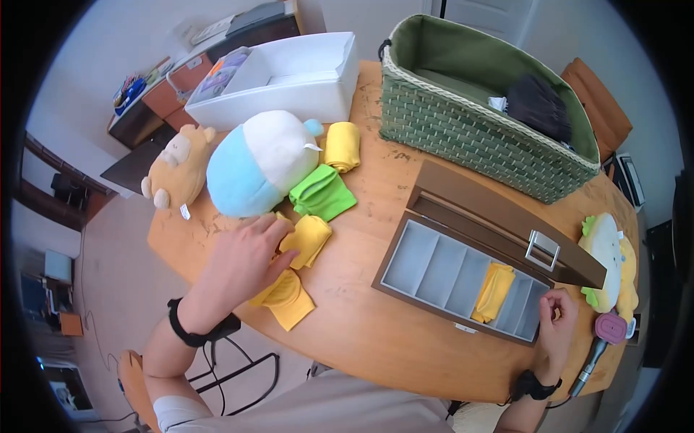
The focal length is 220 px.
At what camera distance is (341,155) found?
0.36 meters

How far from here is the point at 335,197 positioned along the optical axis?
35.2cm

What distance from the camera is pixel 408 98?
273 mm

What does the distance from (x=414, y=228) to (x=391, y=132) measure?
18.0 cm

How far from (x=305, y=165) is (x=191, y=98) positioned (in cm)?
36.8

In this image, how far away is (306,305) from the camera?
333mm

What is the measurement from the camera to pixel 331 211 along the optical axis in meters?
0.36

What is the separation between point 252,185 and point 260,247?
0.372 ft

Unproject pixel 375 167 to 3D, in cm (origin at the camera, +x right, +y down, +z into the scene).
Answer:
(4.3, -10.6, 38.7)

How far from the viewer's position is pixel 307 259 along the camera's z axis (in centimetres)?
34.0

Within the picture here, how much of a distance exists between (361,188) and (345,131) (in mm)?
105

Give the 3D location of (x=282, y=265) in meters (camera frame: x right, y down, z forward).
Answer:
(-0.091, 0.051, 0.278)

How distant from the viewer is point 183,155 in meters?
0.35

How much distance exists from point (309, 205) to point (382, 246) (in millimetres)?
134

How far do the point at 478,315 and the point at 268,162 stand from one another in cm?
39.0

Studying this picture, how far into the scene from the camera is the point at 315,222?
1.083 ft

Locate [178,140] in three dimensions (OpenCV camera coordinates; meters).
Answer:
(-0.385, -0.190, 0.353)

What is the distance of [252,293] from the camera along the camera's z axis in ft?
0.78
